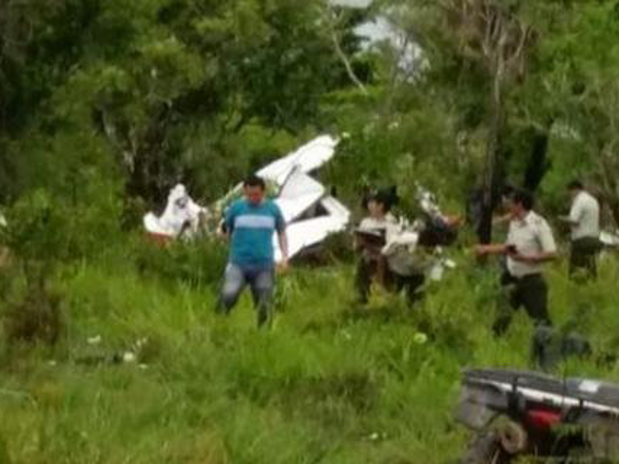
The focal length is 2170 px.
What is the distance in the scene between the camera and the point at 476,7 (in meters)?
35.5

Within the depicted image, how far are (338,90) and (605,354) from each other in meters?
42.9

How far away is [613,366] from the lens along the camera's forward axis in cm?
1414

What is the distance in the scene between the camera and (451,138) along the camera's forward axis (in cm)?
3969

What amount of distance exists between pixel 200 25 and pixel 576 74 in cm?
1039

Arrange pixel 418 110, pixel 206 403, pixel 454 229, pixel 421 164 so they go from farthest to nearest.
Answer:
pixel 418 110 > pixel 421 164 > pixel 454 229 > pixel 206 403

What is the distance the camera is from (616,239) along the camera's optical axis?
27128mm

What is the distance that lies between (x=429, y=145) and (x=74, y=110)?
879 cm

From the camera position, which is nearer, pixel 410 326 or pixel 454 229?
pixel 410 326

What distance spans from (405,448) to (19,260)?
6072 mm

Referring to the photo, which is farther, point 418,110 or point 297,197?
point 418,110

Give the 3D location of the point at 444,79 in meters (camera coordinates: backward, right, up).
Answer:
(-42.19, 2.62, 2.97)

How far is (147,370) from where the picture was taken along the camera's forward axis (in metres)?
13.7

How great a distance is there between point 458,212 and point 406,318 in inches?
647

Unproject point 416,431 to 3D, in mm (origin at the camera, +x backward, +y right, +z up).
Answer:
(-12321, 608, -1130)

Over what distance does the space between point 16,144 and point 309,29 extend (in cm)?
988

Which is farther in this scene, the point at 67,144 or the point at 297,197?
the point at 67,144

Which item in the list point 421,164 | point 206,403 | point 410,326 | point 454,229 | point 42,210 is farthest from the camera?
point 421,164

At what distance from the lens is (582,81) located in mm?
38437

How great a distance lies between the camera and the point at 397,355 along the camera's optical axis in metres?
14.4

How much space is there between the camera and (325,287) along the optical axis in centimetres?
2091

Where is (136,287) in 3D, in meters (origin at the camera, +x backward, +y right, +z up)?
(-19.01, -1.51, -0.49)

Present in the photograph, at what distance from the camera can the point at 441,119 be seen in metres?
40.3
